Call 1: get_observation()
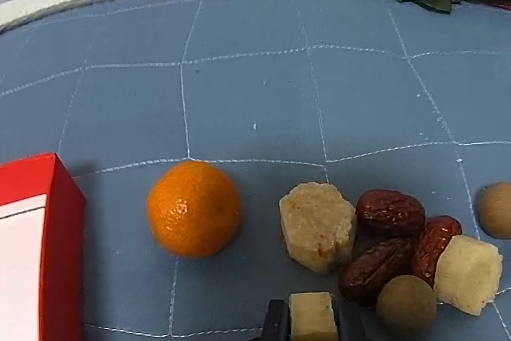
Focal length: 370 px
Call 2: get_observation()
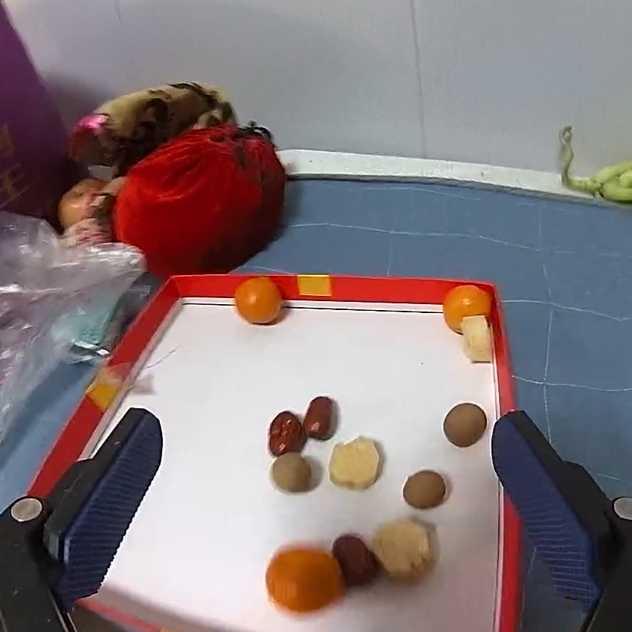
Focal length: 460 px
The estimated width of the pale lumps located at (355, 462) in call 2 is 1.1 inches.
